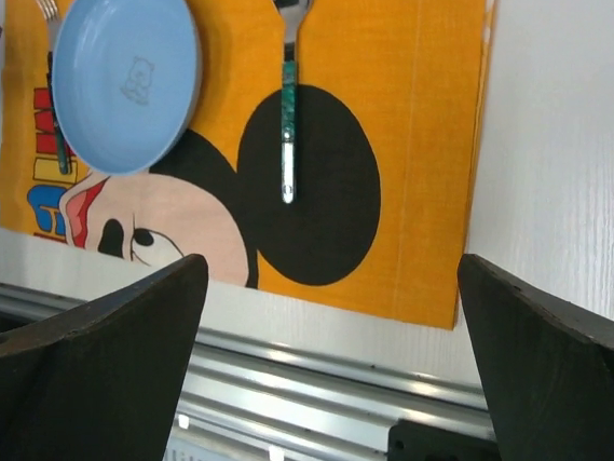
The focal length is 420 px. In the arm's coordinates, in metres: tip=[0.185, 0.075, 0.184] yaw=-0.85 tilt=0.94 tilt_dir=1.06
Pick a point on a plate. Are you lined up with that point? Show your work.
Plate: at (127, 50)
Where the gripper would land, going straight down: (432, 232)
Error right in the image: about -0.306 m
Error up in the image: about 0.174 m
Image right, in the arm's axes = (cos(yaw), sin(yaw)) = (cos(-0.85), sin(-0.85)) = (0.660, -0.751)
Image up, in the arm's axes = (-sin(yaw), cos(yaw)) = (0.751, 0.660)
Move = error right * image right + error up * image up = -0.306 * (0.660, -0.751) + 0.174 * (0.751, 0.660) = (-0.071, 0.345) m
Goal = tip + move = (0.185, 0.075) + (-0.071, 0.345) = (0.114, 0.420) m
Length of the move = sqrt((-0.071)^2 + 0.345^2) = 0.352 m
Lined up (within 0.02 m)? 0.352 >= 0.02, so no
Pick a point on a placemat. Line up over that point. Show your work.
Placemat: at (393, 51)
Where the gripper would land, going straight down: (432, 232)
Error right in the image: about -0.029 m
Error up in the image: about 0.135 m
Image right, in the arm's axes = (cos(yaw), sin(yaw)) = (cos(-0.85), sin(-0.85)) = (0.660, -0.751)
Image up, in the arm's axes = (-sin(yaw), cos(yaw)) = (0.751, 0.660)
Move = error right * image right + error up * image up = -0.029 * (0.660, -0.751) + 0.135 * (0.751, 0.660) = (0.082, 0.111) m
Goal = tip + move = (0.185, 0.075) + (0.082, 0.111) = (0.267, 0.186) m
Length of the move = sqrt(0.082^2 + 0.111^2) = 0.138 m
Already lined up (within 0.02 m)? 0.138 >= 0.02, so no
